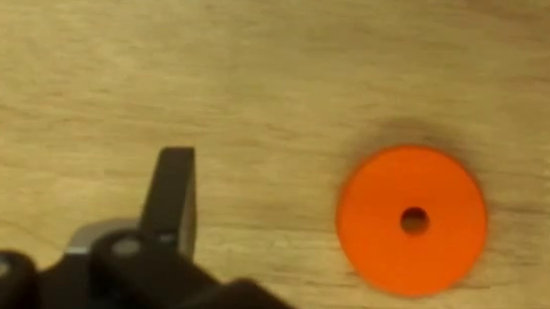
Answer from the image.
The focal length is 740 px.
Measure how far point <185, 191> and point <508, 205> are from each other. Use cm. -> 9
What's the depth to point <181, 6> (cm)? -> 19
distance from camera to point <185, 191> (cm)? -> 14
Looking at this photo, what's the depth of point <200, 103> (cm)? -> 19
If you stretched a string from point <451, 79> straight to point <181, 6>, how long would it be (cm)? -> 7
Find the distance between point <508, 205> and the camera. Use cm. -> 19
Is point <5, 123> out past 40 centimetres from the camera? Return a boolean. -> false
How far away does point <480, 70> sit from the point where this was shot (cm)? -> 19
